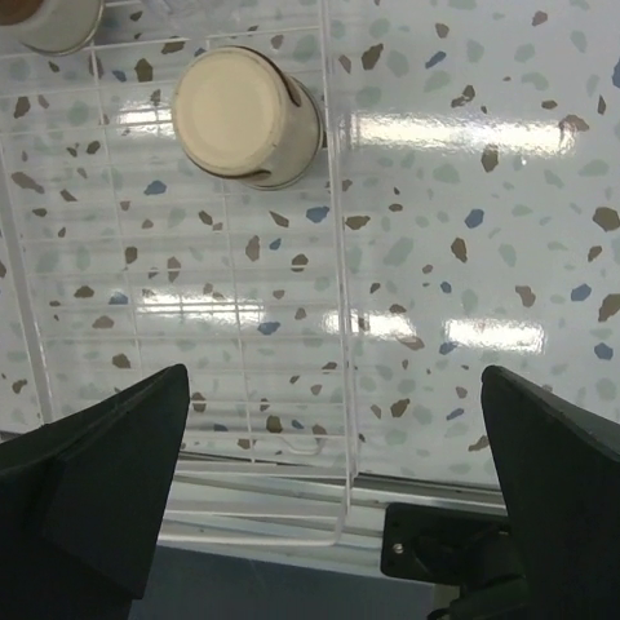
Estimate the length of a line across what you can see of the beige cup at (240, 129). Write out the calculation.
Actual span ≈ 6.4 cm
Opposite edges: (211, 173), (279, 70)
Span in the image = √((279 − 211)² + (173 − 70)²) = 123 px
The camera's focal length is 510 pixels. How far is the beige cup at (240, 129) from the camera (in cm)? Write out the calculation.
Depth = focal length × actual span ÷ span in the image = 510 × 6.4 ÷ 123 = 26.5 cm
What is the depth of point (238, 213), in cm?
40.9
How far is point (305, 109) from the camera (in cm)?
29.5
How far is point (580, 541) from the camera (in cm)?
8.8
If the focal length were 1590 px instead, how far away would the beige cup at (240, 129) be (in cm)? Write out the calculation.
Depth = focal length × actual span ÷ span in the image = 1590 × 6.4 ÷ 123 = 82.7 cm
